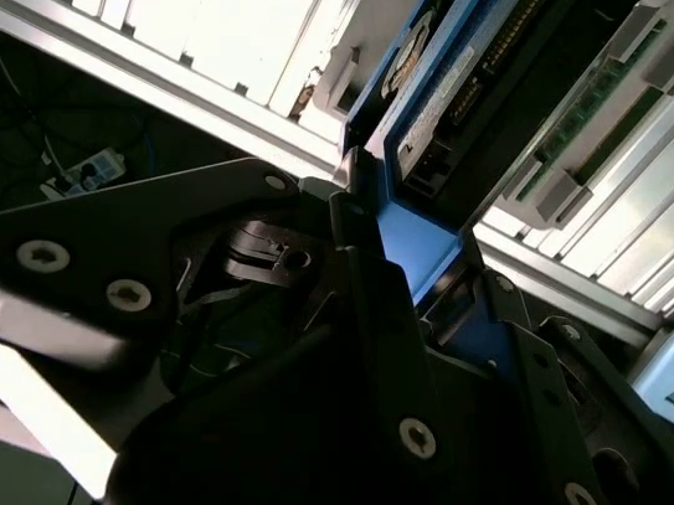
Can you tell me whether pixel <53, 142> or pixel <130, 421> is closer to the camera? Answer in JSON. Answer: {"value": "pixel <130, 421>"}
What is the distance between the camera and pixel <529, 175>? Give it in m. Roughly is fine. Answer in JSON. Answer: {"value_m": 0.32}
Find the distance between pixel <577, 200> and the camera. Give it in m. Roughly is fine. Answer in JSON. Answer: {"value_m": 0.34}
